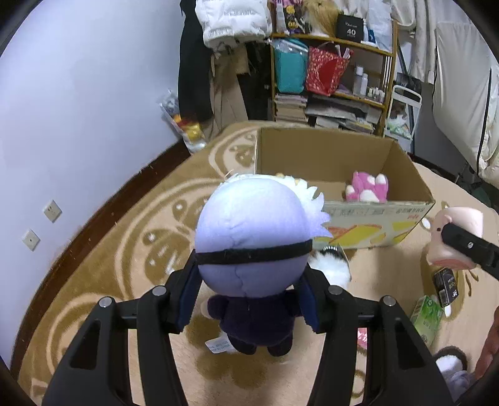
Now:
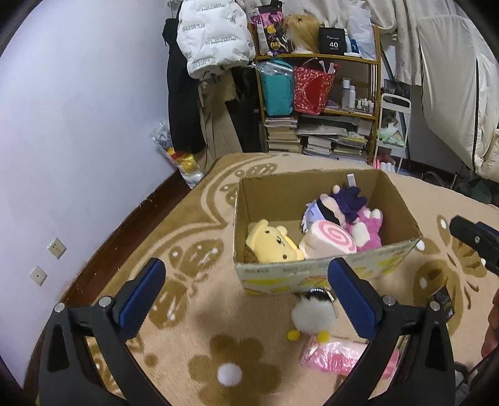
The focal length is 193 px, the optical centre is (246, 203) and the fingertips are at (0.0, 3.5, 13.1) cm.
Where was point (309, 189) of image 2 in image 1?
[323, 149]
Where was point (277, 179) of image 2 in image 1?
[296, 132]
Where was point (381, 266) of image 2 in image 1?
[394, 231]
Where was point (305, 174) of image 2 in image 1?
[325, 131]
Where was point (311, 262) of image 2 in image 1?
[336, 204]
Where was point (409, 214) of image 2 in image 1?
[422, 181]
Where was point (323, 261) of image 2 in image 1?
[348, 205]
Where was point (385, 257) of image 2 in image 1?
[400, 218]
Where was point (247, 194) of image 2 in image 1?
[263, 146]
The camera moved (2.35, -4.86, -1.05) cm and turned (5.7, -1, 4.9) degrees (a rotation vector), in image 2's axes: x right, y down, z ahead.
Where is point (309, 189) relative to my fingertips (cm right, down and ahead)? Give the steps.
Match in image 1: (323, 149)
Lens distortion: too large to triangulate
Depth by eye: about 30.0 cm
Right of the camera: about 10.2 cm
Down from the camera: about -2.4 cm
From the fingertips = (right, down, depth) - fingertips = (10.2, -2.4, 30.0) - (0.0, 3.5, 13.1) = (10.2, -5.9, 16.9) cm
Is that point where the fingertips would close? no
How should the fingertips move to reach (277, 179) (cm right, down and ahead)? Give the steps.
Match in image 1: (296, 132)
Lens distortion: too large to triangulate
Depth by eye: about 28.7 cm
Right of the camera: about 4.7 cm
Down from the camera: about -3.7 cm
From the fingertips = (right, down, depth) - fingertips = (4.7, -3.7, 28.7) - (0.0, 3.5, 13.1) = (4.7, -7.2, 15.6) cm
Is that point where the fingertips would close? no
